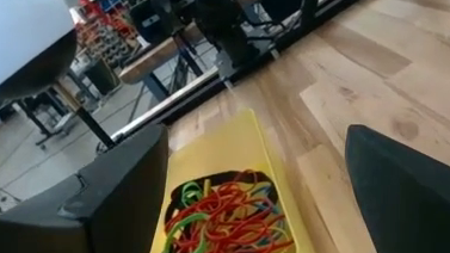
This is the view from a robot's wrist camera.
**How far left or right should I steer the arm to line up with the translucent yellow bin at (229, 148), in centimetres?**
Left by 1.3 cm

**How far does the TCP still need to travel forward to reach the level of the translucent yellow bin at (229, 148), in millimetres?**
~307 mm

